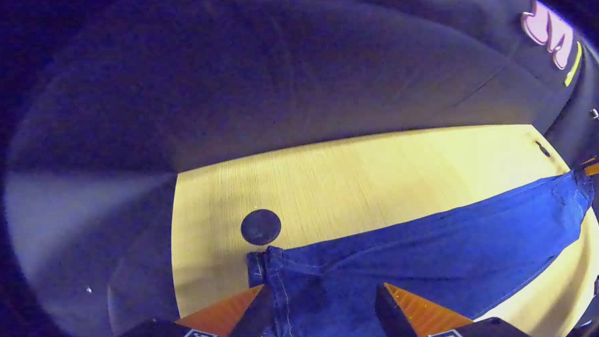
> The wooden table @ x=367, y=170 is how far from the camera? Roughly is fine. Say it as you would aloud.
Thirty-four centimetres.
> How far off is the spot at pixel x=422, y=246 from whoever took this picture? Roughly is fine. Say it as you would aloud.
Twenty-four centimetres.
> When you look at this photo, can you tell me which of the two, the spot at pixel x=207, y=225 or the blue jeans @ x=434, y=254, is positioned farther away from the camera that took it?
The spot at pixel x=207, y=225.
